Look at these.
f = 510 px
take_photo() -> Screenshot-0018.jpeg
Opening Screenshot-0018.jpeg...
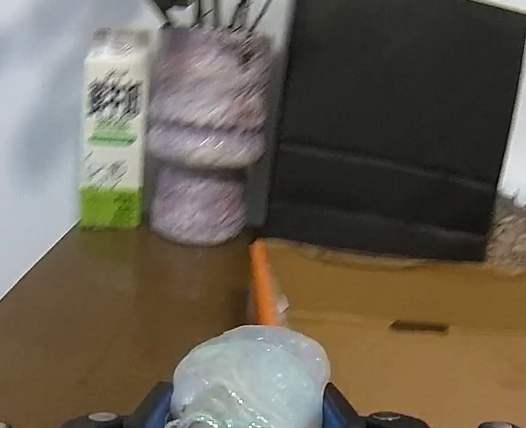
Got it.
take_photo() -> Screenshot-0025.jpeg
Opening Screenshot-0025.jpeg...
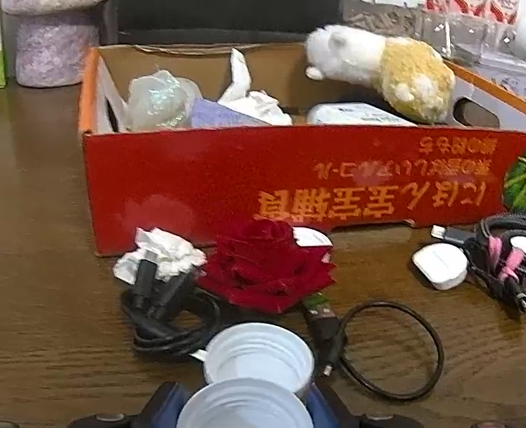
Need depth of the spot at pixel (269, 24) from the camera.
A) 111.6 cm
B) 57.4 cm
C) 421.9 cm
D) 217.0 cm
B) 57.4 cm
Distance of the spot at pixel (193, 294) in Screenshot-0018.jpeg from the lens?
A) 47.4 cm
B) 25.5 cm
A) 47.4 cm
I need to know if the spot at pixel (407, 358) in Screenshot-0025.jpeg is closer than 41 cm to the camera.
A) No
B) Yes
B) Yes
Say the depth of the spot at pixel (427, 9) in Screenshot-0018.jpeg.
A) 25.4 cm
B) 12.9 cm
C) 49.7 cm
C) 49.7 cm
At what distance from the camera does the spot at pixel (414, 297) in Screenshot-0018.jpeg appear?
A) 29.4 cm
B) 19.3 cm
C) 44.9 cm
C) 44.9 cm
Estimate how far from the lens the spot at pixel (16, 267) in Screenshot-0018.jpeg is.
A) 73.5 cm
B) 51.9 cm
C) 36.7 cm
A) 73.5 cm
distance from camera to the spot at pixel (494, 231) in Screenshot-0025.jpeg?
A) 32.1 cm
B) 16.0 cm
A) 32.1 cm
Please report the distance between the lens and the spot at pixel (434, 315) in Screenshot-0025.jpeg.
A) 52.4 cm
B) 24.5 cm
B) 24.5 cm
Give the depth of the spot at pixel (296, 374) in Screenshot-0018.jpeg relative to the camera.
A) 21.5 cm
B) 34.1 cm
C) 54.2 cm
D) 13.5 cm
D) 13.5 cm
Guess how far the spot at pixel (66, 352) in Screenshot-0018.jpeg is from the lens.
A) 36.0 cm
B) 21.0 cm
A) 36.0 cm
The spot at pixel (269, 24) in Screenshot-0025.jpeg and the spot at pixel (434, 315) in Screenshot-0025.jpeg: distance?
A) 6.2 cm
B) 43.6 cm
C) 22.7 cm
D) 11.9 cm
B) 43.6 cm
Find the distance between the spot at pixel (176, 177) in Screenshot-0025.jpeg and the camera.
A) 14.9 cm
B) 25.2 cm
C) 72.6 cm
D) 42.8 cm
B) 25.2 cm
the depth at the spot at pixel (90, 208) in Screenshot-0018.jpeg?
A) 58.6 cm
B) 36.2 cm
A) 58.6 cm
